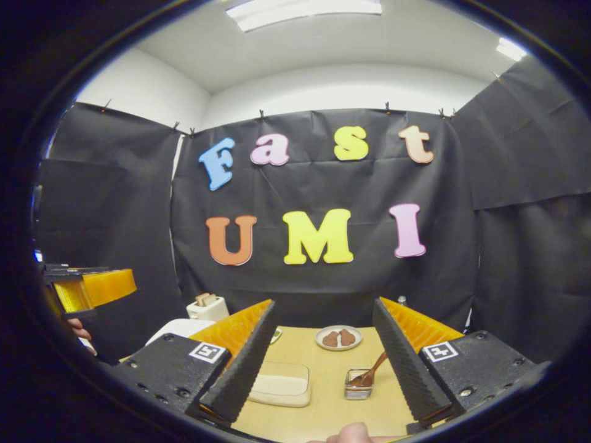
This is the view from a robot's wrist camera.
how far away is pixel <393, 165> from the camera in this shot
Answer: 966 mm
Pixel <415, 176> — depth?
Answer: 932 mm
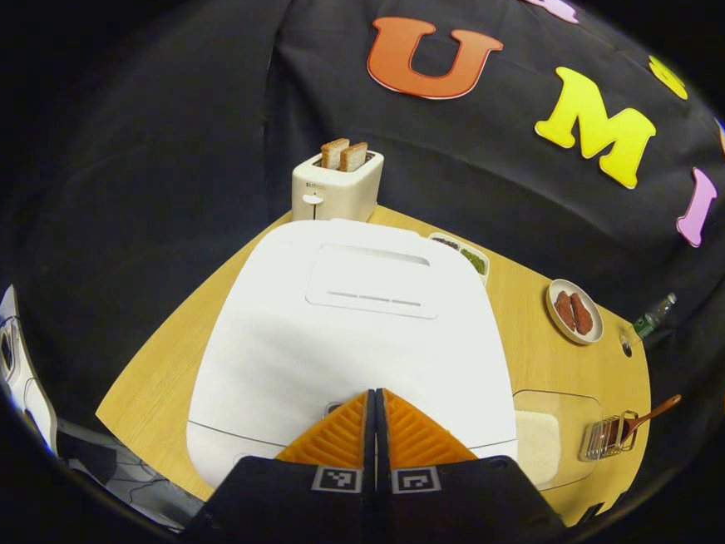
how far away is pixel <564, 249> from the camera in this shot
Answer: 591 mm
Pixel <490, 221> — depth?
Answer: 632 mm
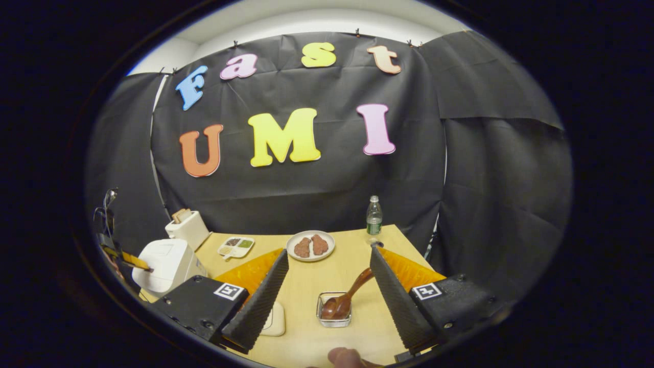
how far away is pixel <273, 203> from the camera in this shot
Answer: 777 mm
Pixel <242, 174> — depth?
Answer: 739 mm
